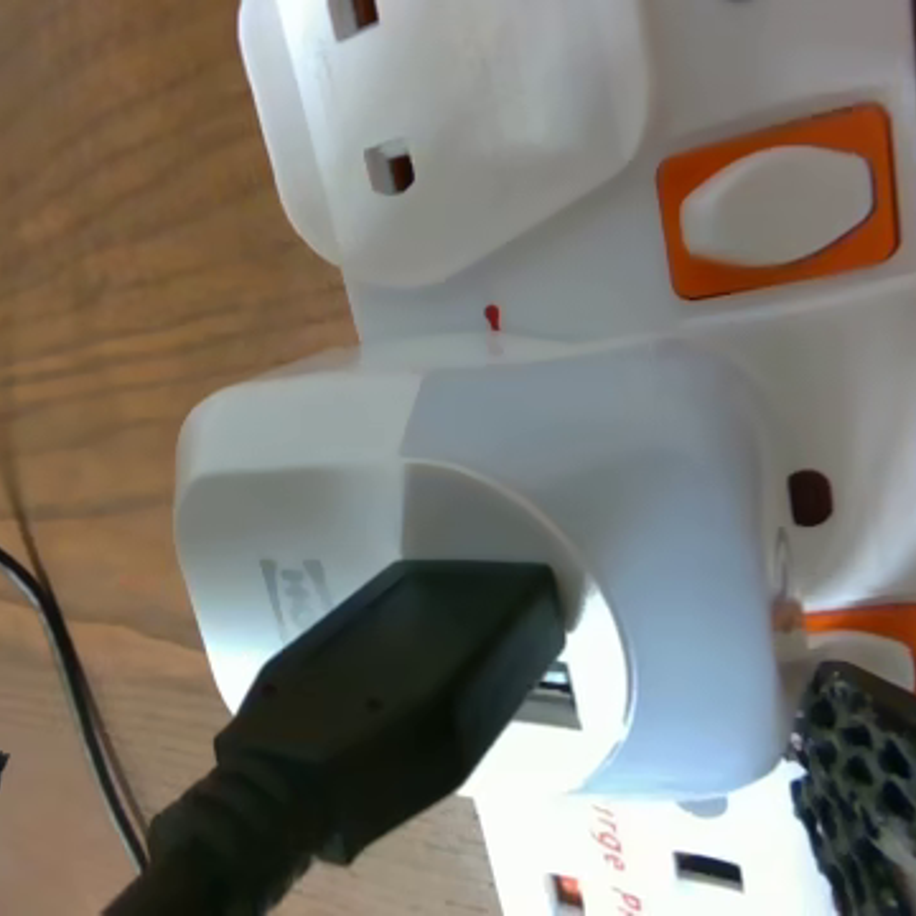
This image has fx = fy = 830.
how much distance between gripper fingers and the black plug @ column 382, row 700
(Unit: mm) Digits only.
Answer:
45
